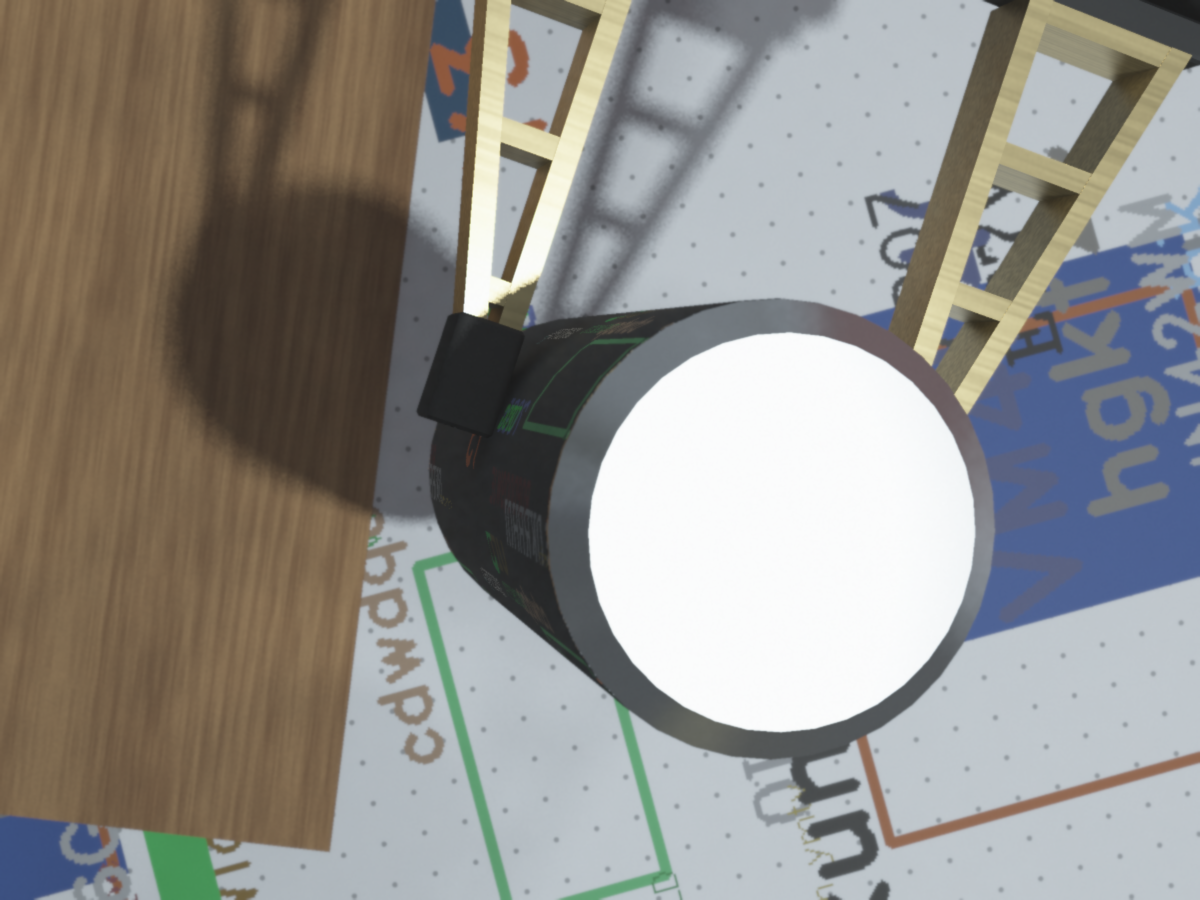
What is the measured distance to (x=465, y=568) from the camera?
35.1 cm

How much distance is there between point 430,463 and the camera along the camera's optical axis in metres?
0.357

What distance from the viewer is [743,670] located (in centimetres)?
23.7

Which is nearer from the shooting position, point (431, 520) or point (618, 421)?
point (618, 421)

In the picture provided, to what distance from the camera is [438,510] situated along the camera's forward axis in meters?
0.351

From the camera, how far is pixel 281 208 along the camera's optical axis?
501 mm

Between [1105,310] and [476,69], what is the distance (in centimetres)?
25.3

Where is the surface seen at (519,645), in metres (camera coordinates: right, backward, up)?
(-0.019, -0.497, -0.046)

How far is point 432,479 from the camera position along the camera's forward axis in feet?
1.160

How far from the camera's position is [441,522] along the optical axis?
13.82 inches

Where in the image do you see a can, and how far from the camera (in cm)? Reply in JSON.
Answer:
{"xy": [729, 517], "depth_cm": 23.6}

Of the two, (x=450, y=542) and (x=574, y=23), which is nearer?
(x=574, y=23)

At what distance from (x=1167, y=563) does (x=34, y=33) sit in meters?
0.299

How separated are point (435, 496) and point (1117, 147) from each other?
0.124m

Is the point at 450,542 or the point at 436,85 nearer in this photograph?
the point at 450,542

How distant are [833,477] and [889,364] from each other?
14 millimetres

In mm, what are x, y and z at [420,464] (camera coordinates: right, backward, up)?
(-43, -499, -3)

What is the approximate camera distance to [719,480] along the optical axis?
0.771 feet
